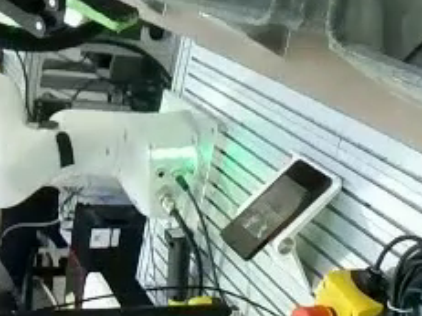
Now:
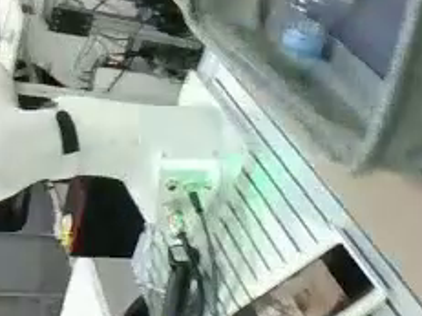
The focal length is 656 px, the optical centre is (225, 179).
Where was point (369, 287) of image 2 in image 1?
[327, 182]
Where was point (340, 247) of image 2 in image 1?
[299, 162]
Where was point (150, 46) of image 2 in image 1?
hidden
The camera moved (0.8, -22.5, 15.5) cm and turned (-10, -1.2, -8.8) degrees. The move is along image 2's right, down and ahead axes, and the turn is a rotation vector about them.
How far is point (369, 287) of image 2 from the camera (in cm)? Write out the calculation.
Match in image 1: (327, 182)
Lens distortion: small
Without the rotation = (327, 182) rotated by (10, 1.2, 8.8) degrees = (350, 84)
Shift in y = 84 − 287 = -203 px
Pixels from centre = 84 − 179 = -95 px
Depth = (focal length × move down − pixels from centre × move ahead) ÷ shift = (656 × (-22.5) − (-95) × 15.5) ÷ (-203) = (-14760 − (-1472.5)) ÷ (-203) = -13287.5 ÷ (-203) = 65.5 cm
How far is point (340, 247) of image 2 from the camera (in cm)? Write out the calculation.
Match in image 1: (299, 162)
Lens distortion: small
Without the rotation = (299, 162) rotated by (10, 1.2, 8.8) degrees = (325, 59)
Shift in y = 59 − 247 = -188 px
Pixels from centre = 59 − 179 = -120 px
Depth = (focal length × move down − pixels from centre × move ahead) ÷ shift = (656 × (-22.5) − (-120) × 15.5) ÷ (-188) = (-14760 − (-1860)) ÷ (-188) = -12900 ÷ (-188) = 68.6 cm
